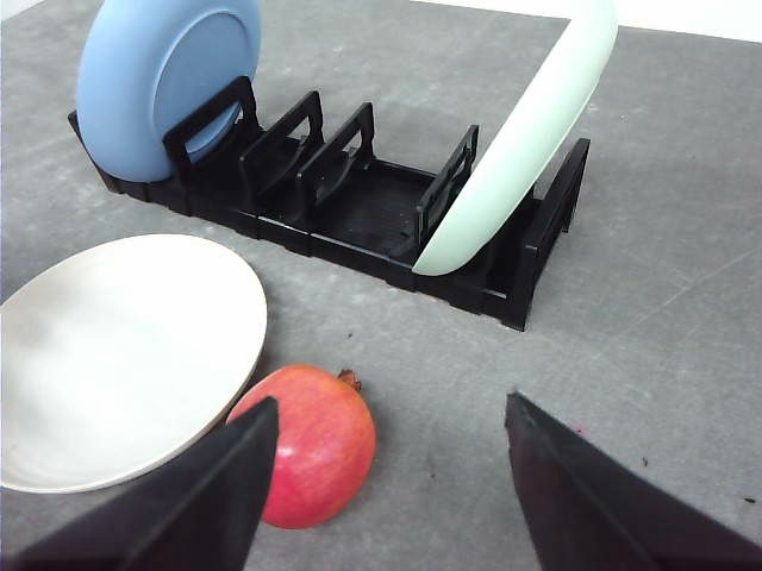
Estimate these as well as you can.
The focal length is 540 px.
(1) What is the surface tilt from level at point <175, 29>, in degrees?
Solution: 73
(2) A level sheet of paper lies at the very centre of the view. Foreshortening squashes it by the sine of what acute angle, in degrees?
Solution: 49
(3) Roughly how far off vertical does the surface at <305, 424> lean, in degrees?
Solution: 74
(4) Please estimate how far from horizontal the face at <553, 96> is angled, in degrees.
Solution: 61
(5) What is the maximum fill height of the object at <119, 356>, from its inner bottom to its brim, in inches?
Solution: 0.9
